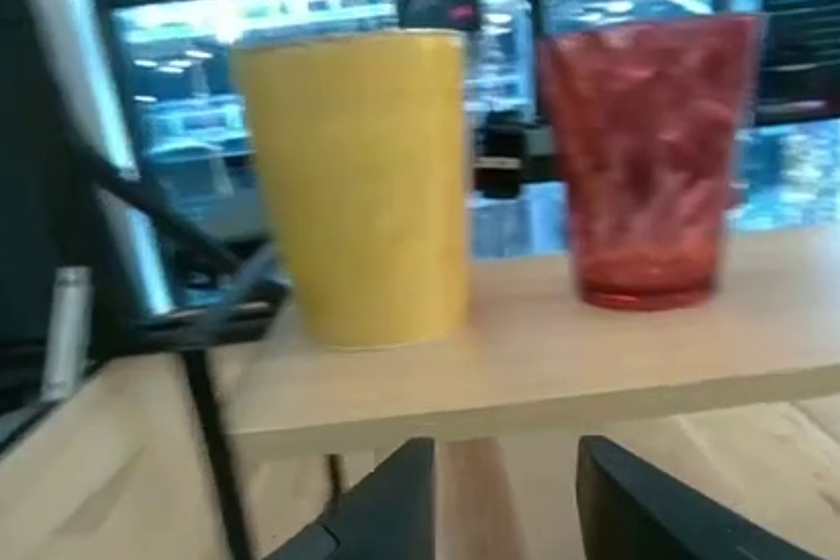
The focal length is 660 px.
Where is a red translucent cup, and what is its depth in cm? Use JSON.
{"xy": [646, 82], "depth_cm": 25.5}
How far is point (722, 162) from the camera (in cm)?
27.1
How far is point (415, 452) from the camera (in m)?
0.096
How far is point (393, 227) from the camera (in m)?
0.255
